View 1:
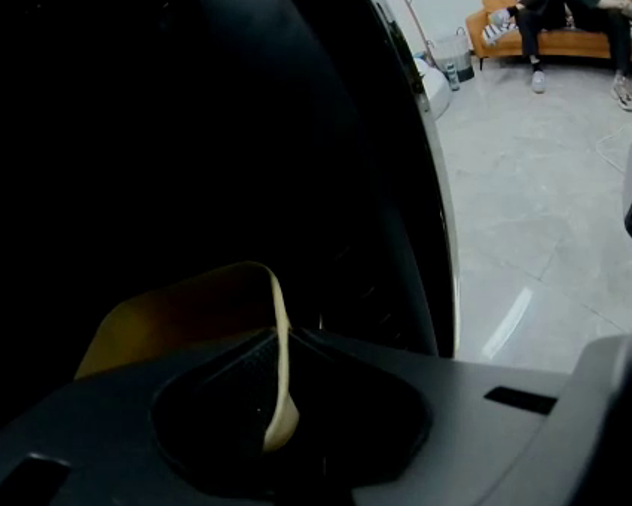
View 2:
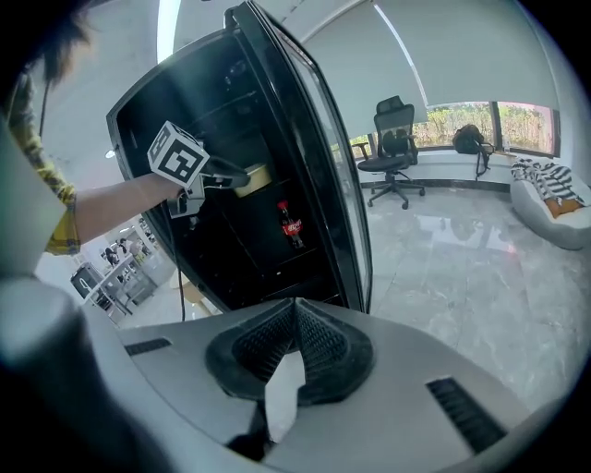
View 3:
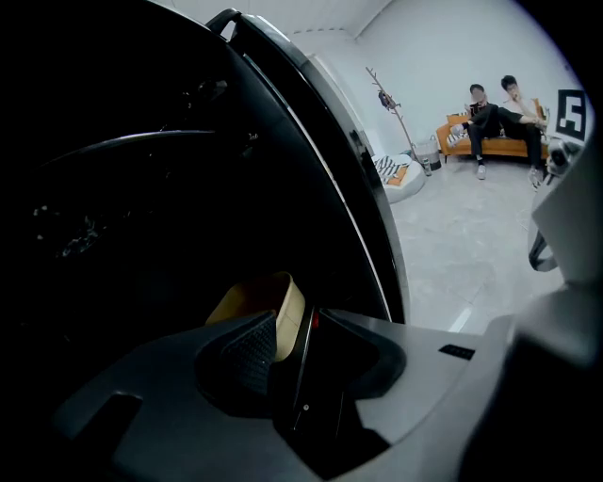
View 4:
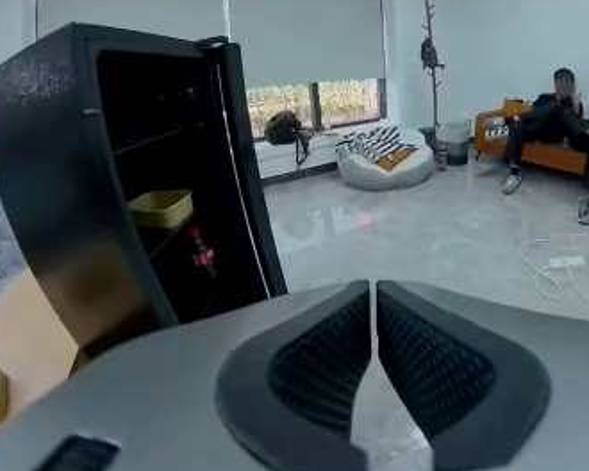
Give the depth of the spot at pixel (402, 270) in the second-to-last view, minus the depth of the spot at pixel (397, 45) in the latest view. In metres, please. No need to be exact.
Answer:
-2.0 m
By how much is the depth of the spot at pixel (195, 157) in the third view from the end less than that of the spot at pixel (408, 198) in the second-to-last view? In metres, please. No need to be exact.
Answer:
1.2 m
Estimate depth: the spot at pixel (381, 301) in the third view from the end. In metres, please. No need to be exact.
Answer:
0.6 m
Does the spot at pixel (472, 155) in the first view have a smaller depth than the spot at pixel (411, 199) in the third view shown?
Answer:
yes
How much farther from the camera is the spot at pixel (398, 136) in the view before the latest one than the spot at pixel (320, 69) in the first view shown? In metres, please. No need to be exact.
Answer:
1.5 m
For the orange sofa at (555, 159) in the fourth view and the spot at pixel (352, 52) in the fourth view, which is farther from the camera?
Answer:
the spot at pixel (352, 52) in the fourth view
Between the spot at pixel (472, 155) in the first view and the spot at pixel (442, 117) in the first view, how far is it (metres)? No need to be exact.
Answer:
0.6 m
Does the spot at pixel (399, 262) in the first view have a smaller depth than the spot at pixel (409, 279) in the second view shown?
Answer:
yes
